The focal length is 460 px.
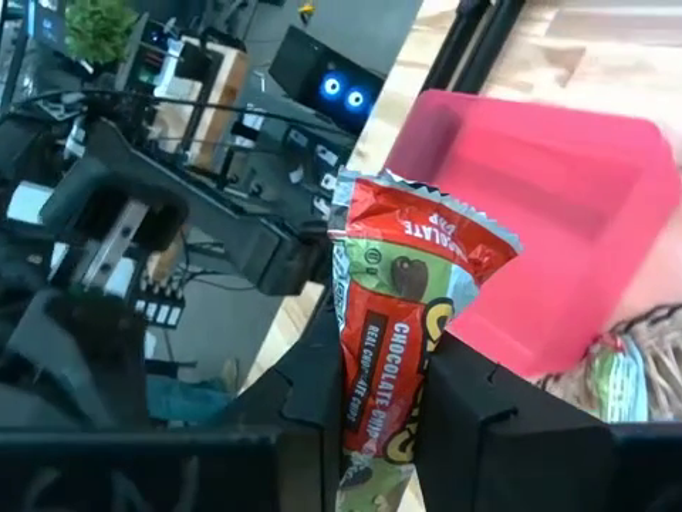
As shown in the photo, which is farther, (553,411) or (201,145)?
(201,145)

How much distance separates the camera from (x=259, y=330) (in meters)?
2.563

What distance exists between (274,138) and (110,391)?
7.975ft

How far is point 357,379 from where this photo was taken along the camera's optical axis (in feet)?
0.265

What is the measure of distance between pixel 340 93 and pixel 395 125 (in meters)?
1.334

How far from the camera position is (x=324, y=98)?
183.0cm

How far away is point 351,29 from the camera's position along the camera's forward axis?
2.649m

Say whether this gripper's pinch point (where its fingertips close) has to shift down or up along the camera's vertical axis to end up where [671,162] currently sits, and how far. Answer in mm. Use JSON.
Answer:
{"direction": "up", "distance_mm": 77}

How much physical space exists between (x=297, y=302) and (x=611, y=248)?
46.6 centimetres

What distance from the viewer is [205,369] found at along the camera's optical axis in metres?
3.012

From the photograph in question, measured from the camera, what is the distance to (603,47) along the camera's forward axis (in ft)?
1.285

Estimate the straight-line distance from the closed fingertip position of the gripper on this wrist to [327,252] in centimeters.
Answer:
40.7

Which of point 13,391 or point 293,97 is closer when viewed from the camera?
point 13,391

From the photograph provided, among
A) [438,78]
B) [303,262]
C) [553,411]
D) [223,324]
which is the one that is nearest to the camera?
[553,411]

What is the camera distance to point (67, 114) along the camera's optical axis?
0.470m

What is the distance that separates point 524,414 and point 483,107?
1.343ft

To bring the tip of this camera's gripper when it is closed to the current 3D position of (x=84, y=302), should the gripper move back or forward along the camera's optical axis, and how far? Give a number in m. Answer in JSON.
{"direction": "forward", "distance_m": 0.097}

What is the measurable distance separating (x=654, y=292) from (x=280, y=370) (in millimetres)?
333

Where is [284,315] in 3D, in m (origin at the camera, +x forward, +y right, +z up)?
(0.718, -0.087, -0.091)

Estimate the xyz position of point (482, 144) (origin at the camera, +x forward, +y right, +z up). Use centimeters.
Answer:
(47.6, 14.5, 11.5)

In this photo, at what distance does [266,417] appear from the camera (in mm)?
60

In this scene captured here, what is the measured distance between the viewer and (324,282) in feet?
1.811

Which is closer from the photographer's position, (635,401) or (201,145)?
(635,401)

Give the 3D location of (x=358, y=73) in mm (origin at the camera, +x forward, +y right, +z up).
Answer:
(1851, 71, 734)

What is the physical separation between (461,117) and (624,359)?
28.7 centimetres

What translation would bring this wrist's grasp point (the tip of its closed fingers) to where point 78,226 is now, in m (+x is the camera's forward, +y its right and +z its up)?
(0.095, -0.127, 0.031)

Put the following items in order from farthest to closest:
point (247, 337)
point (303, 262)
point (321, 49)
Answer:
point (247, 337)
point (321, 49)
point (303, 262)
